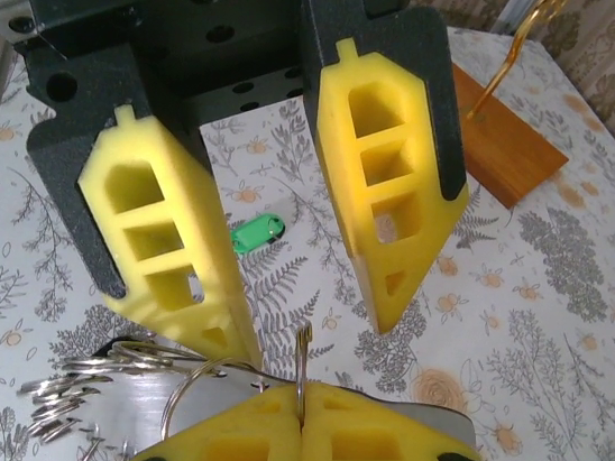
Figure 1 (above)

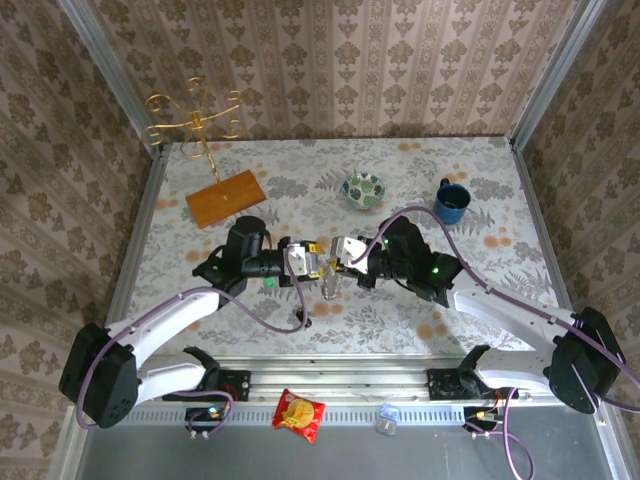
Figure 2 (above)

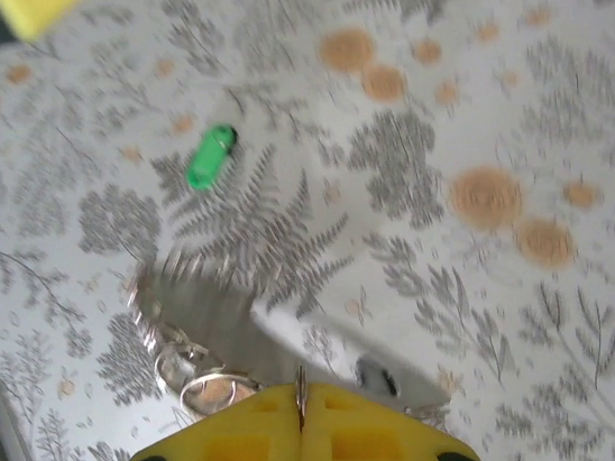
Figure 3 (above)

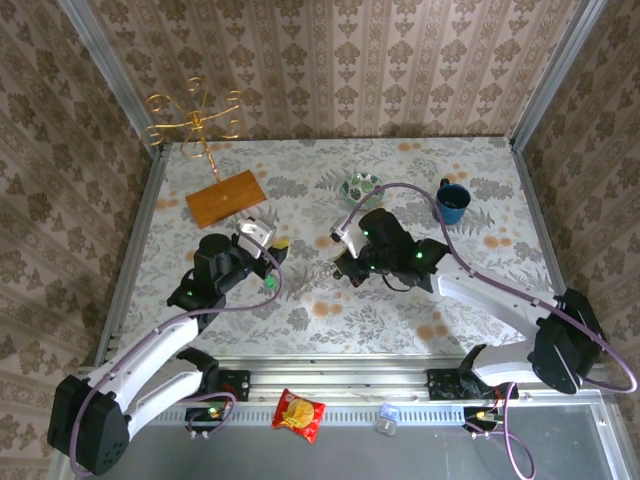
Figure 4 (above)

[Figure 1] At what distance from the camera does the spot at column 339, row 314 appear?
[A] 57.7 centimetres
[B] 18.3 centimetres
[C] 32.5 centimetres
[C]

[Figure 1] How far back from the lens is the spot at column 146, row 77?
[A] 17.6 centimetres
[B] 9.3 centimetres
[B]

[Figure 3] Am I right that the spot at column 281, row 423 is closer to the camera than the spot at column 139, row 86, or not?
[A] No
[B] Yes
[B]

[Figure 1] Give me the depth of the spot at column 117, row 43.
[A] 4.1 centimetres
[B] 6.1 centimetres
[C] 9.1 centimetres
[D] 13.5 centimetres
[C]

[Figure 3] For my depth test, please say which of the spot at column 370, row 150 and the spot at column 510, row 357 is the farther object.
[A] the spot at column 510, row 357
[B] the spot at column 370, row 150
[B]

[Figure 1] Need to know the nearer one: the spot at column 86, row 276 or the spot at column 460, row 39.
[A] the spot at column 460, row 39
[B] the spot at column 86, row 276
[B]

